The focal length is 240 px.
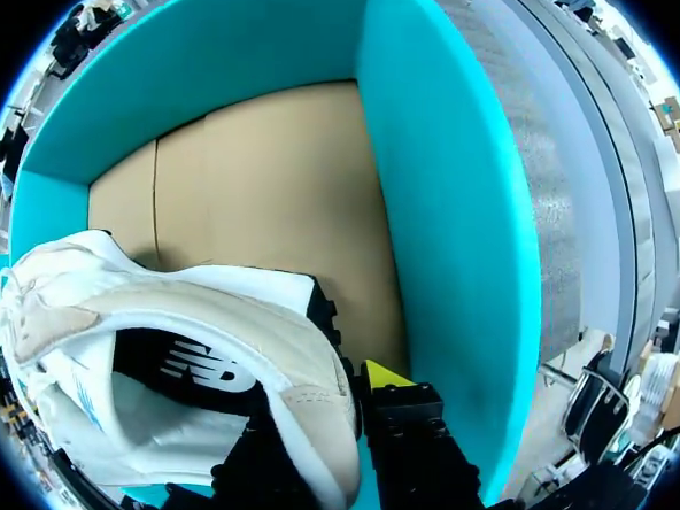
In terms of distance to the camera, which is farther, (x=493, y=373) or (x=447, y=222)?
(x=447, y=222)

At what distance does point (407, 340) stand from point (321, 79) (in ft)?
0.774

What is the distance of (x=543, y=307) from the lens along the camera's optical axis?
19.2 cm

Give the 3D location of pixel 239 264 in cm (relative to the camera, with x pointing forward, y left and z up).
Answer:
(17.8, 7.8, -0.7)

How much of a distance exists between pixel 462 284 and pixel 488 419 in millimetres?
57

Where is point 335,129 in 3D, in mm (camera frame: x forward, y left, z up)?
(181, 4, 104)

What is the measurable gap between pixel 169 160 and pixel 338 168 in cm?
16.7

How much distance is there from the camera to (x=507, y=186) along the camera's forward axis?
0.051 m

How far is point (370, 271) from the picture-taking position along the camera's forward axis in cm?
17.9

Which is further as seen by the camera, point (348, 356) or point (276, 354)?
point (348, 356)

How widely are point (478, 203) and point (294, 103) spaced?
18.3 centimetres

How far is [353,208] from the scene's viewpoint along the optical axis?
0.180 m

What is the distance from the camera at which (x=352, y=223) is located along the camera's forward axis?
180 mm

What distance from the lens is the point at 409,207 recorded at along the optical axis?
13.1 cm

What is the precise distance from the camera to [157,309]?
67mm

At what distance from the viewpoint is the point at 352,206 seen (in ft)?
0.591

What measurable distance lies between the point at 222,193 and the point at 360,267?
0.127 metres

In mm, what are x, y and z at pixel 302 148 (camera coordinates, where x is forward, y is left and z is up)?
(180, 30, 85)

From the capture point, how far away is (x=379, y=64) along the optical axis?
0.377 ft

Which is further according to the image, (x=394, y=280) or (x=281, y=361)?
(x=394, y=280)

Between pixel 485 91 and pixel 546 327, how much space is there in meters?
0.270
